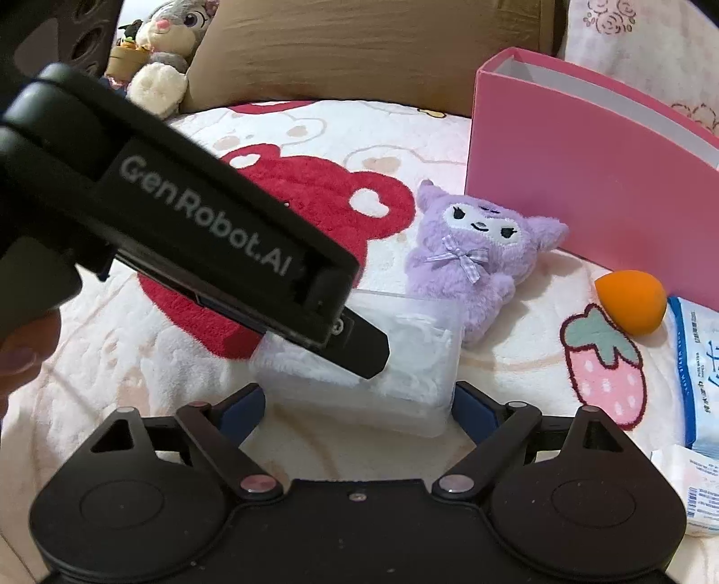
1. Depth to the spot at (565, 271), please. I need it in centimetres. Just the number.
19.4
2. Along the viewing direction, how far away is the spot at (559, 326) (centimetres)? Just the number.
16.9
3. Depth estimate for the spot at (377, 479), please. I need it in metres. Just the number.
0.129
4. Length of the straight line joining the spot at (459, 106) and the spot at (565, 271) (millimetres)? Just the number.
268
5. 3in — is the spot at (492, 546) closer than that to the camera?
Yep
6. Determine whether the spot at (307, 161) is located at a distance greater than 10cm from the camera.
Yep
